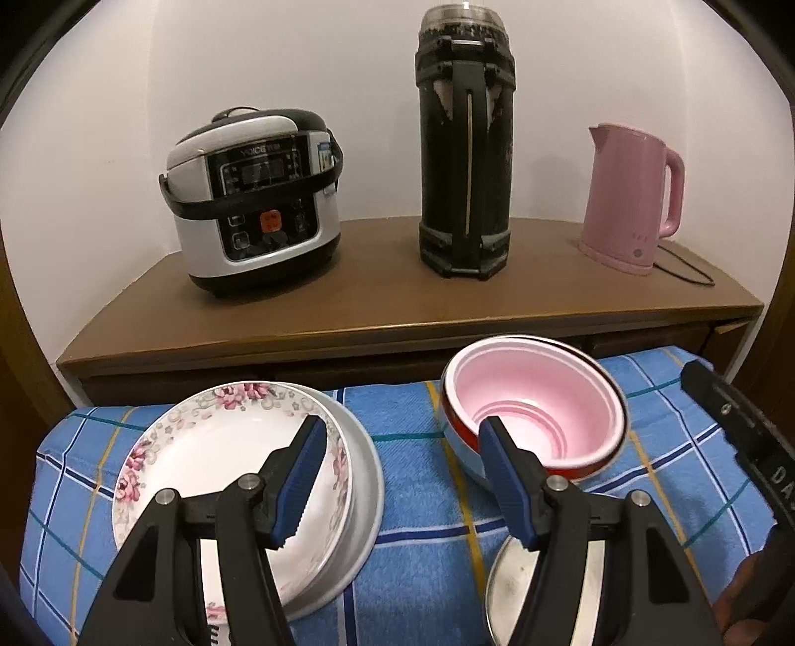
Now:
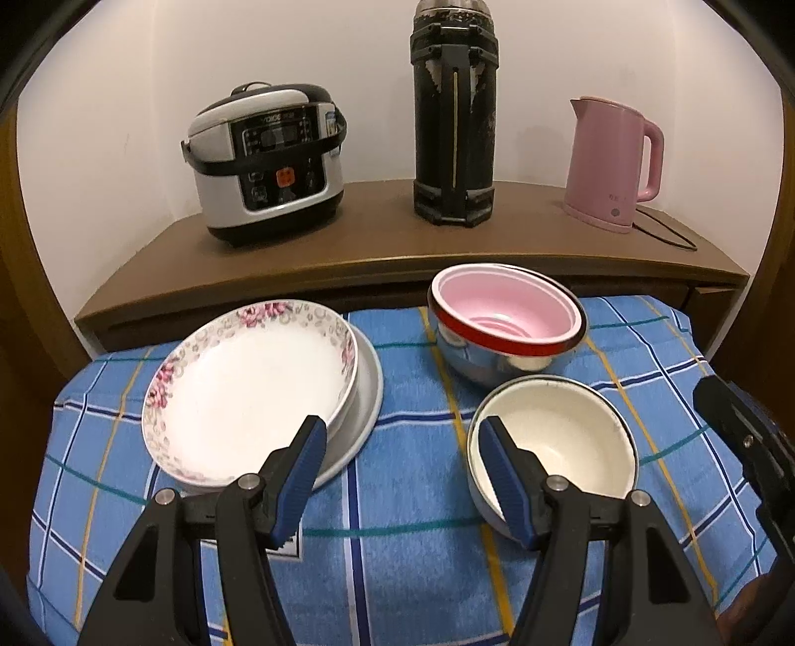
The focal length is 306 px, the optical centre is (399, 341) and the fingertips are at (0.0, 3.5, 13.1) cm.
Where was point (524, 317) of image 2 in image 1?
[552, 402]
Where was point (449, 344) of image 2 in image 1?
[464, 445]
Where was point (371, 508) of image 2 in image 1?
[371, 636]
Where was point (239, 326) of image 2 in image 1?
[216, 406]
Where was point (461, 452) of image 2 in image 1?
[475, 574]
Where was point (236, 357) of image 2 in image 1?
[211, 445]
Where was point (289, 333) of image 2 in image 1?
[271, 421]
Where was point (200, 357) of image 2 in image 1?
[174, 440]
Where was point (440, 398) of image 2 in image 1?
[452, 509]
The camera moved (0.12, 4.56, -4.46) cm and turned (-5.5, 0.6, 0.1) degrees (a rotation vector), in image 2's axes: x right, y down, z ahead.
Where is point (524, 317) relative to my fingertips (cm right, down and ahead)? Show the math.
Same point in image 1: (552, 402)
Lens distortion: too large to triangulate
Estimated depth ≈ 24.7 cm
Right of the camera ≈ 10.7 cm
Down from the camera ≈ -2.1 cm
From the fingertips = (right, down, depth) - fingertips = (10.7, -2.1, 24.7) - (0.0, 3.5, 13.1) = (10.7, -5.6, 11.6) cm
Is that point where the fingertips would close? no
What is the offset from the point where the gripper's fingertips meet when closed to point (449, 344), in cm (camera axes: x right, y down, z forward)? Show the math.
Same point in image 1: (464, 445)
Lens distortion: too large to triangulate
Estimated depth ≈ 20.7 cm
Right of the camera = (x - centre x) · depth / focal length = (449 - 399) · 20.7 / 306 = 3.4 cm
Down from the camera = (y - centre y) · depth / focal length = (344 - 341) · 20.7 / 306 = 0.2 cm
From the fingertips = (right, down, depth) - fingertips = (3.4, 0.2, 20.7) - (0.0, 3.5, 13.1) = (3.4, -3.3, 7.6) cm
Is that point where the fingertips would close? no
